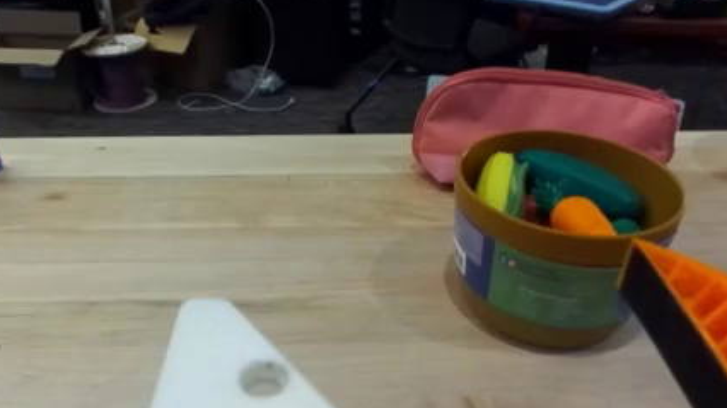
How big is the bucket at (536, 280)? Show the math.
Actual size ~ 12.6 cm
Edges: (454, 239), (669, 239)
Apparent size = 669 - 454 = 215 px
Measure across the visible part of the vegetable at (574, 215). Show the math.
Actual size ~ 3.0 cm
Edges: (552, 215), (604, 215)
Apparent size = 604 - 552 = 52 px
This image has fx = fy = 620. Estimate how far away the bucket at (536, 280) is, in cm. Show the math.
Depth = focal length * actual size / apparent size = 620 * 12.6 / 215 = 36.3 cm
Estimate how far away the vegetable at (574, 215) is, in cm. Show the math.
Depth = focal length * actual size / apparent size = 620 * 3.0 / 52 = 35.8 cm
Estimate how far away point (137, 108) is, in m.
3.09
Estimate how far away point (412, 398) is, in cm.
36.9
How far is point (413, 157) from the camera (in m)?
0.63
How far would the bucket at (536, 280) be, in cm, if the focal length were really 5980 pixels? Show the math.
Depth = focal length * actual size / apparent size = 5980 * 12.6 / 215 = 350.5 cm
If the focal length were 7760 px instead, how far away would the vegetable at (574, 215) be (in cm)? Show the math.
Depth = focal length * actual size / apparent size = 7760 * 3.0 / 52 = 447.7 cm
